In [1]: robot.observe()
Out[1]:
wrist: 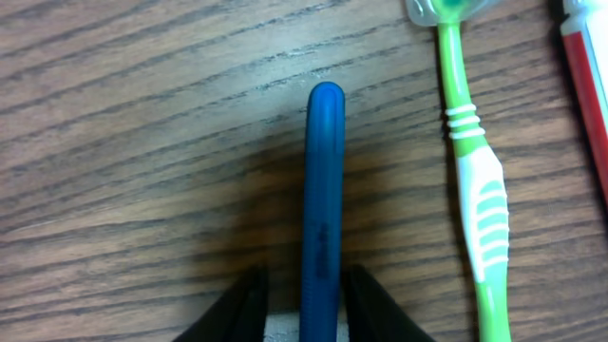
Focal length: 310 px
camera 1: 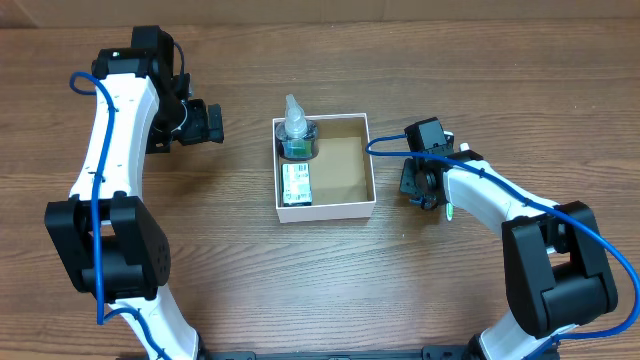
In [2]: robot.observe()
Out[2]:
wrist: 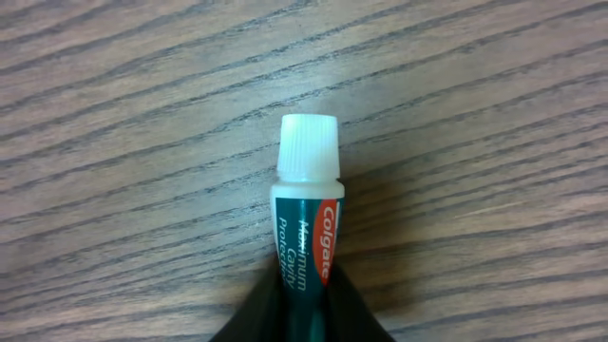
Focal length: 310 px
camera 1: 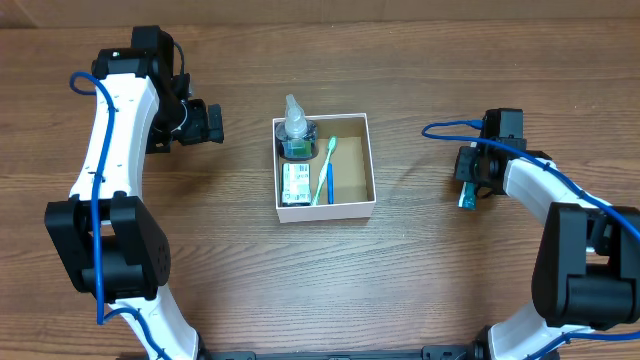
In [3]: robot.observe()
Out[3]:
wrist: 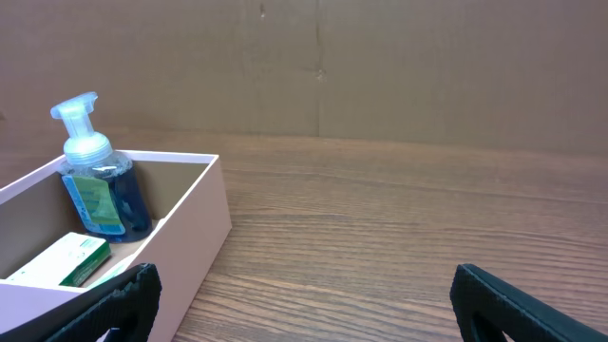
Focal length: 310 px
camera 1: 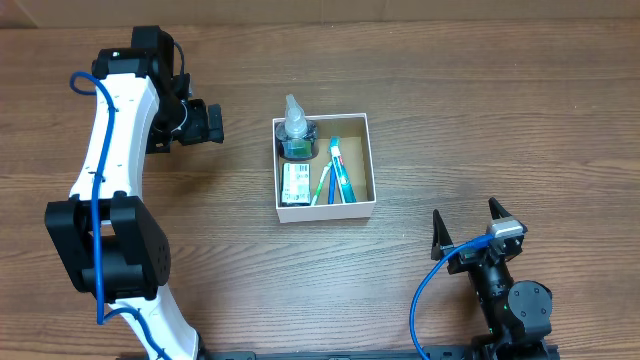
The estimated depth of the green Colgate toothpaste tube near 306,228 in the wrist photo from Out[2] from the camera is 7.7 centimetres.
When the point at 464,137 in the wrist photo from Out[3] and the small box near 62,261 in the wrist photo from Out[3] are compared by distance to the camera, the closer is the small box near 62,261 in the wrist photo from Out[3].
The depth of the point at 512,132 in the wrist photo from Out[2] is 9.9 centimetres.
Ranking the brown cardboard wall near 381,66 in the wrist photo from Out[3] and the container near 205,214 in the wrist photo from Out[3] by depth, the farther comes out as the brown cardboard wall.
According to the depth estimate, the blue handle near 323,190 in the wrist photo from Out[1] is 8.3 centimetres from the camera.
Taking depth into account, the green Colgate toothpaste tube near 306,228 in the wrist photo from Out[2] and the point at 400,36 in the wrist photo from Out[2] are 6.9 centimetres apart.
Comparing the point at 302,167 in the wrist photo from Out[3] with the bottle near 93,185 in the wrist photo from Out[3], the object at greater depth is the point at 302,167 in the wrist photo from Out[3].
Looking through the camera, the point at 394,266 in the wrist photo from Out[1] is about 9.8 centimetres away.
